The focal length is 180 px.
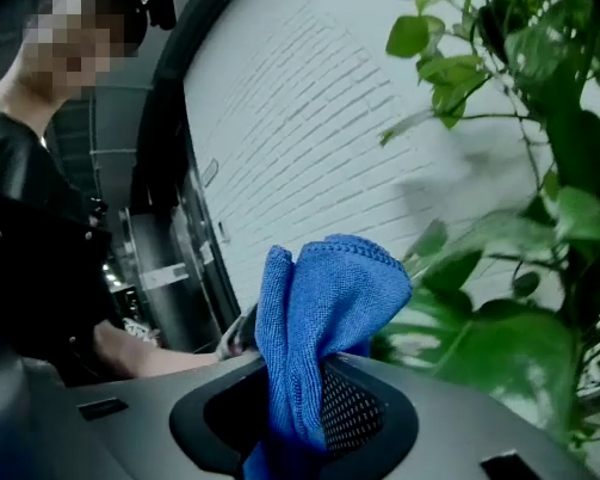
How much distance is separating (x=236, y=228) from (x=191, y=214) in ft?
5.256

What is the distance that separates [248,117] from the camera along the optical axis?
1.003 m

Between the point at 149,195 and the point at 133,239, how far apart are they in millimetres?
921

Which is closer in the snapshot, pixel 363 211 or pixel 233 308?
pixel 363 211

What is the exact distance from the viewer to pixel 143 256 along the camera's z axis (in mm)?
2684

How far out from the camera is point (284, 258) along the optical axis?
9.8 centimetres

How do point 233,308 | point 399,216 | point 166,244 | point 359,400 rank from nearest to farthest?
point 359,400 < point 399,216 < point 233,308 < point 166,244

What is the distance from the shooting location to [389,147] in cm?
58.1

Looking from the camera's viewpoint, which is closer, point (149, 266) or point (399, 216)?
point (399, 216)

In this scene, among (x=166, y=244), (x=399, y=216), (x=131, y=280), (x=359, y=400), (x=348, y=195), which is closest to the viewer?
(x=359, y=400)

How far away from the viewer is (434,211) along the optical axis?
52.1 cm

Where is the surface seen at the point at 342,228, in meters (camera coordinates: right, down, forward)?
(0.179, -0.049, 0.750)

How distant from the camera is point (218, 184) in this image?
4.390 feet

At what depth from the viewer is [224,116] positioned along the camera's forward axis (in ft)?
3.818

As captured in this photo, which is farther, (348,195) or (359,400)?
(348,195)

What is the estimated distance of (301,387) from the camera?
77mm

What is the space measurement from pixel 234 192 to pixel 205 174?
51.3 cm

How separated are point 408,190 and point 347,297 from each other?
0.621 m

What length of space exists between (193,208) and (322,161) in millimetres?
2156

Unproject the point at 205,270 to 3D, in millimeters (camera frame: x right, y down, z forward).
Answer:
(-1374, 424, 2438)

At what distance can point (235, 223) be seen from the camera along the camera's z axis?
1.273m

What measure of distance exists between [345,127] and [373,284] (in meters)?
0.758

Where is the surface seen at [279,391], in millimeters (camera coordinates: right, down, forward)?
(-11, 80, 77)
